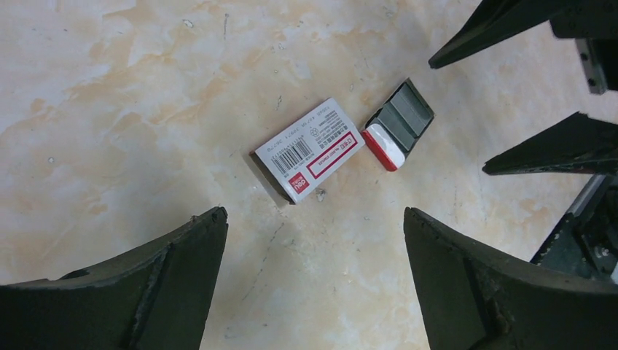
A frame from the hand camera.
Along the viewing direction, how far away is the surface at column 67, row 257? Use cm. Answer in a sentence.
The depth at the surface at column 67, row 257 is 13.8 cm.
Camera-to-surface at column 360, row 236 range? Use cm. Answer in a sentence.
Seen from the camera, the surface at column 360, row 236 lies at a depth of 21.4 cm.
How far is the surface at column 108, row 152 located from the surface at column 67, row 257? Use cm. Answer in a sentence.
Measured in 3D, the distance from the surface at column 108, row 152 to the surface at column 67, row 257 is 5.0 cm.
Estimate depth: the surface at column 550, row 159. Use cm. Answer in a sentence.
The photo places the surface at column 550, row 159 at a depth of 20.6 cm.
